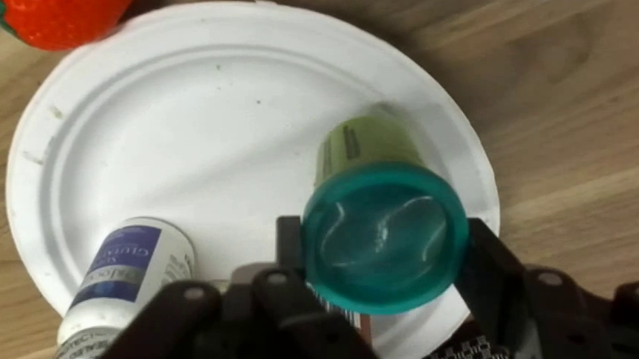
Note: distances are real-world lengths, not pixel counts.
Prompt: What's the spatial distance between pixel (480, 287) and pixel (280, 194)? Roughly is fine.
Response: From pixel (480, 287) to pixel (280, 194) it is 12 centimetres.

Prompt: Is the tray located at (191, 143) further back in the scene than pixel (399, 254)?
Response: Yes.

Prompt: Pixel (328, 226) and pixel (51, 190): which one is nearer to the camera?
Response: Of the two, pixel (328, 226) and pixel (51, 190), the one nearest the camera is pixel (328, 226).

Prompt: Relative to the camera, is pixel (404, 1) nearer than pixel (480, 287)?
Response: No.

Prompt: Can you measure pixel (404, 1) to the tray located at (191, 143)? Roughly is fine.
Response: The distance from pixel (404, 1) to the tray located at (191, 143) is 11 centimetres.

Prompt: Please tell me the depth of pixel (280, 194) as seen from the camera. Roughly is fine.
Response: Looking through the camera, pixel (280, 194) is about 25 centimetres away.

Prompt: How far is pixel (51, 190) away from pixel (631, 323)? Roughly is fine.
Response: The estimated distance from pixel (631, 323) to pixel (51, 190) is 22 centimetres.

